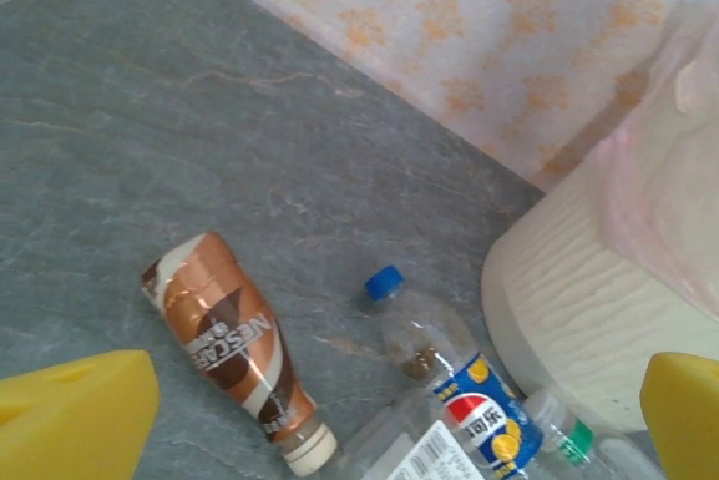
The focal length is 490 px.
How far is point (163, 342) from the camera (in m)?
0.33
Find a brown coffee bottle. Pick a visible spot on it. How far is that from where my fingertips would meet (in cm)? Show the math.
Where the fingertips would meet: at (398, 375), depth: about 9.4 cm
Brown coffee bottle: at (229, 343), depth: about 29.3 cm
Forward = object depth - fingertip depth = 29.3 - 9.4 = 19.9 cm
Right of the fingertips: about -9.9 cm
Down from the fingertips: about 5.5 cm
Total distance = sqrt(forward^2 + right^2 + down^2) = sqrt(19.9^2 + (-9.9)^2 + 5.5^2) = 22.9 cm
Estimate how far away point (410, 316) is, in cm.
38.5
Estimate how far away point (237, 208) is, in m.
0.41
